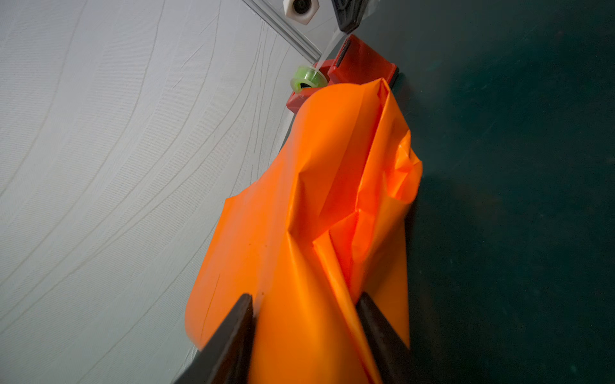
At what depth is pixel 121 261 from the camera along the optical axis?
1.344ft

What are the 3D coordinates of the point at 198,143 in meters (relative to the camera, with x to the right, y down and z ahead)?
(-0.245, -0.095, 0.499)

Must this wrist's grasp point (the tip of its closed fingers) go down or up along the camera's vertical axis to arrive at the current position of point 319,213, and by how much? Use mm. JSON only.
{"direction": "up", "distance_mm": 42}

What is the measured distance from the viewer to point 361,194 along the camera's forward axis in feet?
0.261

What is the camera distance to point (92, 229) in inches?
15.65

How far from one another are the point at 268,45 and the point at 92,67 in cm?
40.3

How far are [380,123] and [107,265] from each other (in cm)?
53.0

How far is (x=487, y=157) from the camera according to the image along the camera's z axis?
0.117 m

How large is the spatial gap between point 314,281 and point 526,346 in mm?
83

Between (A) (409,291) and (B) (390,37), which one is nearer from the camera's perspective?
(A) (409,291)

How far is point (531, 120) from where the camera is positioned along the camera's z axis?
0.107 metres

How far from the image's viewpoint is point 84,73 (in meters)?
0.417

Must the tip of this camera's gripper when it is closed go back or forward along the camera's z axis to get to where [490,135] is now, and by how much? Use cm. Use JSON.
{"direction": "forward", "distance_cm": 2.5}

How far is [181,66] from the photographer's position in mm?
501

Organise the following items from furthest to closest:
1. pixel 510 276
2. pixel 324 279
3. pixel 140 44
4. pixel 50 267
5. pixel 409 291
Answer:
pixel 140 44 → pixel 50 267 → pixel 409 291 → pixel 510 276 → pixel 324 279

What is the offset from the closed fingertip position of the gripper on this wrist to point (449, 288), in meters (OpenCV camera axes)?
(0.070, -0.005, 0.009)

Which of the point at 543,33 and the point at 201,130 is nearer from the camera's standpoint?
the point at 543,33

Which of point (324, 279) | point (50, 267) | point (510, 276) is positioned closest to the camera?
point (324, 279)

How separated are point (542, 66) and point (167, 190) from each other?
0.547 m

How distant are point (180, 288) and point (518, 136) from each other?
554 millimetres

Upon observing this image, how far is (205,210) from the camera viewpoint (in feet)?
1.607

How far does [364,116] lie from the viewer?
88 mm

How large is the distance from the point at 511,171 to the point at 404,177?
0.202ft

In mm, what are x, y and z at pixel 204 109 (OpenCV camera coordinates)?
(-239, -175, 515)

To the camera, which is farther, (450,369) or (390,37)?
(390,37)

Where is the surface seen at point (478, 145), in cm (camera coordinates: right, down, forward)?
(10.1, -2.3, 12.5)

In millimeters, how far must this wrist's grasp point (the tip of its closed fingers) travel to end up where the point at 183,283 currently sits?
467
